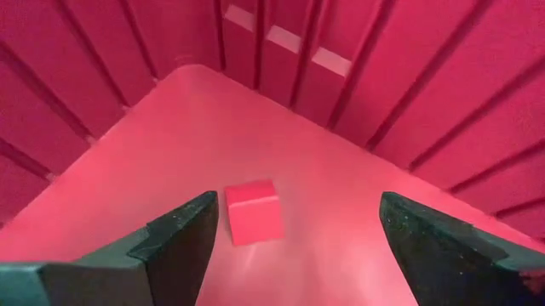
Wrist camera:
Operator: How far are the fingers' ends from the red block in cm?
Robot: 6.2 cm
